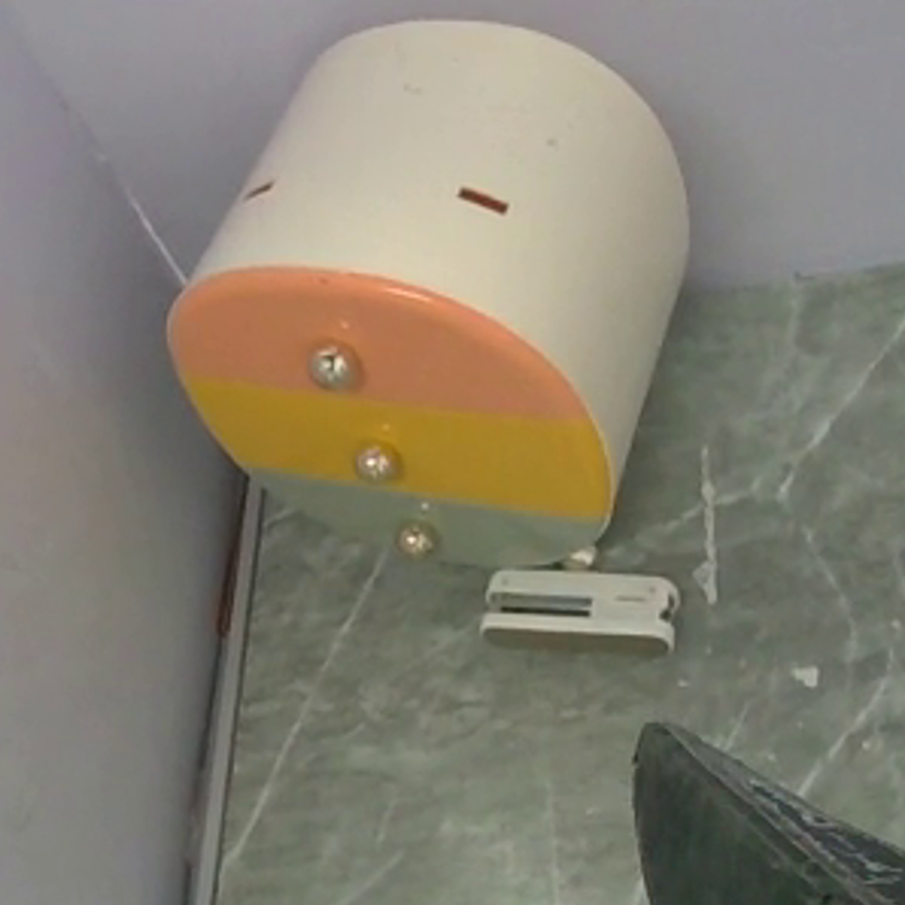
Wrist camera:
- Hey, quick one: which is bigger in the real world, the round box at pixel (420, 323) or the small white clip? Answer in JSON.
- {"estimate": "round box"}
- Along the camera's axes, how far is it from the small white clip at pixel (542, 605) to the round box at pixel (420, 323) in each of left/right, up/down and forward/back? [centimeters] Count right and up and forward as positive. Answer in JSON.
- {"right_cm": -7.6, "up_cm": 12.1, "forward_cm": -15.2}
